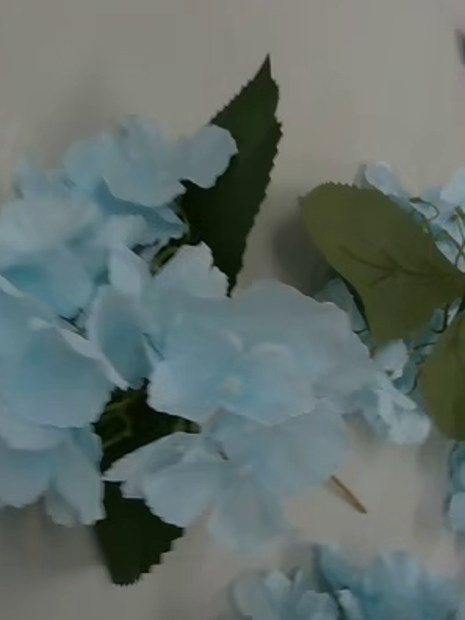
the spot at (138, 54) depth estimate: 11.1 in
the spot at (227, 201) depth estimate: 9.4 in
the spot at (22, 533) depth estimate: 9.5 in
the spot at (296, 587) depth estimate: 13.0 in
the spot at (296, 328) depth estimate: 7.5 in
